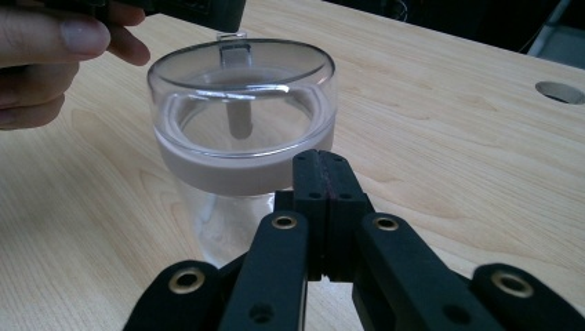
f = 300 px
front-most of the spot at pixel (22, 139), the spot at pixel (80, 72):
spot at pixel (22, 139)
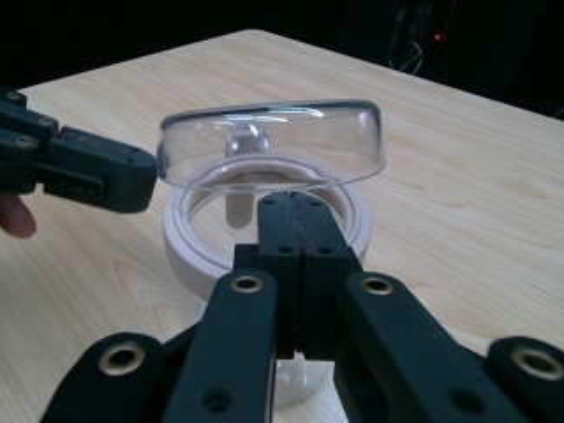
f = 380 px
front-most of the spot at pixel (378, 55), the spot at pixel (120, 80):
spot at pixel (120, 80)
